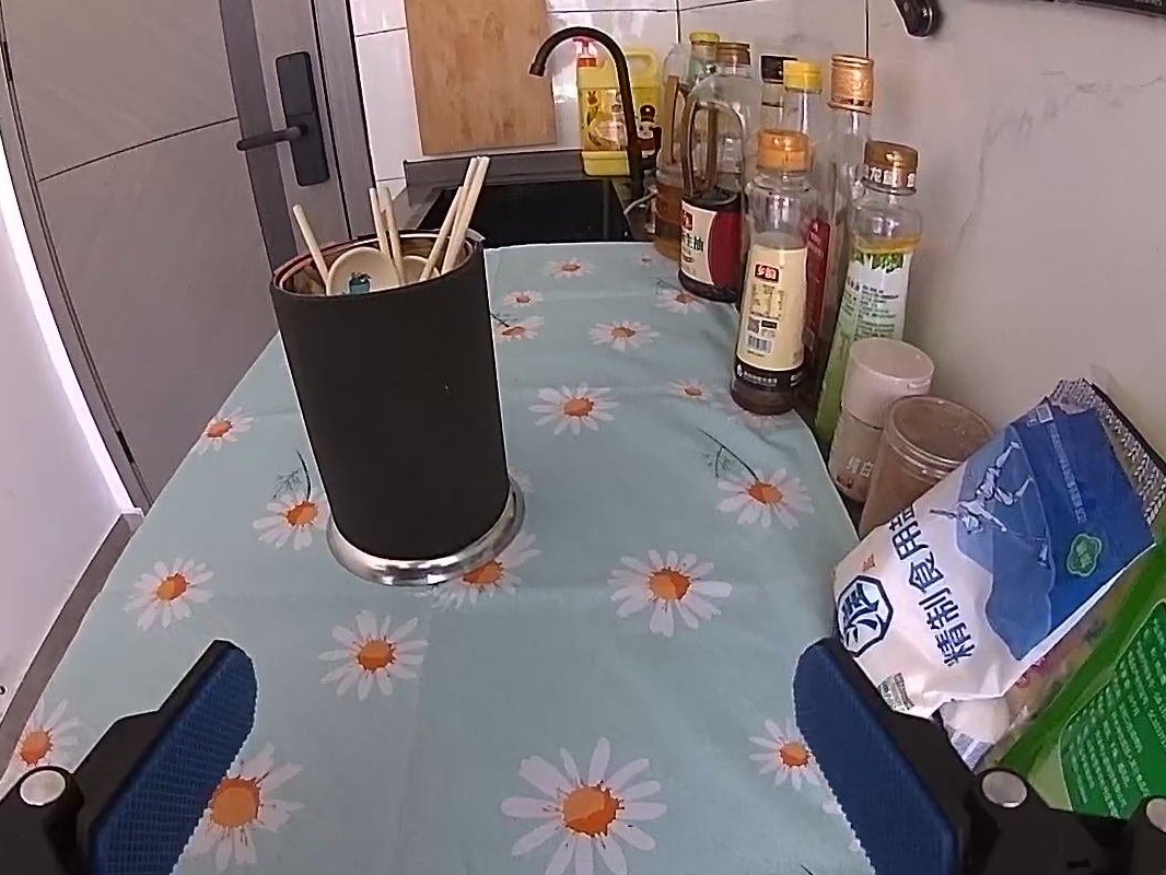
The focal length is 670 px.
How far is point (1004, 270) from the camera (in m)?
0.28
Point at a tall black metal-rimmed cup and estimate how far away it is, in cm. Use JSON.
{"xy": [392, 372], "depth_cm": 29.7}
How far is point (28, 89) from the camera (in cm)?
105.2
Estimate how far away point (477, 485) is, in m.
0.36
